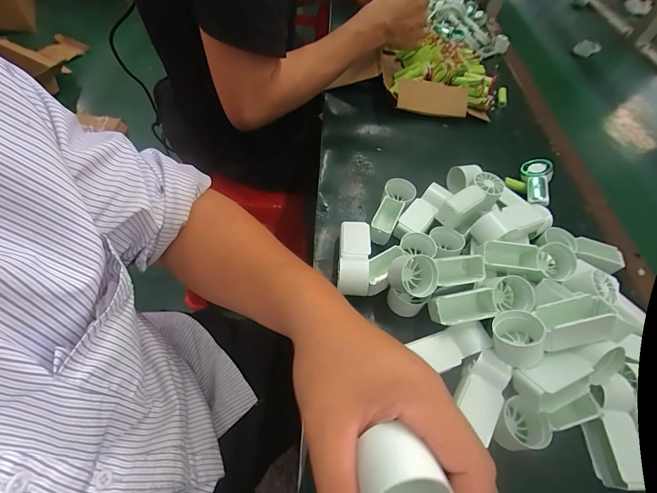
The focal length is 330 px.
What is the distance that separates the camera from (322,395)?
0.17 meters

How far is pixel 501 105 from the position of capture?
0.62 metres

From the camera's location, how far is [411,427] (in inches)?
6.29

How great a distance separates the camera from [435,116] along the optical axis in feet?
1.85

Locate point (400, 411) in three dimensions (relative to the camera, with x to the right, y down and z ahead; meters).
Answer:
(0.035, 0.080, 0.160)

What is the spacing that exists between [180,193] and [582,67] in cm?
107.8

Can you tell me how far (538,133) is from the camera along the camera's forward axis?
1.869 feet

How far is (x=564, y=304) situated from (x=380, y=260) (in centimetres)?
17.6

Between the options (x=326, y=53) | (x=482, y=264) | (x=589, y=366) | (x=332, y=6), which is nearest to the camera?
(x=589, y=366)

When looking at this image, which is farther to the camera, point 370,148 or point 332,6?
point 332,6

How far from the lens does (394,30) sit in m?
0.48

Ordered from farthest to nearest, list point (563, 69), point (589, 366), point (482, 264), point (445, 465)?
point (563, 69), point (482, 264), point (589, 366), point (445, 465)

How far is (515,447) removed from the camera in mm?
280

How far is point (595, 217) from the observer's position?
502mm

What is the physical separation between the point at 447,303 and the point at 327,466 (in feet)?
0.76

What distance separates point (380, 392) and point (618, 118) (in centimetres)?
123.3

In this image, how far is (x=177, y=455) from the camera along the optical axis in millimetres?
258

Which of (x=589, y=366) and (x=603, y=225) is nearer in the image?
(x=589, y=366)

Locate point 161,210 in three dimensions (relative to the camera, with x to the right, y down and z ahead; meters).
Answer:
(-0.137, -0.030, 0.270)

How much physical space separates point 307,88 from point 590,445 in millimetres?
532

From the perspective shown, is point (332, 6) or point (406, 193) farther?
point (332, 6)

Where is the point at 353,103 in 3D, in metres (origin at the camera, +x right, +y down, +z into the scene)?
(0.044, -0.247, 0.569)

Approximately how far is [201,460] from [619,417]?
0.38 meters
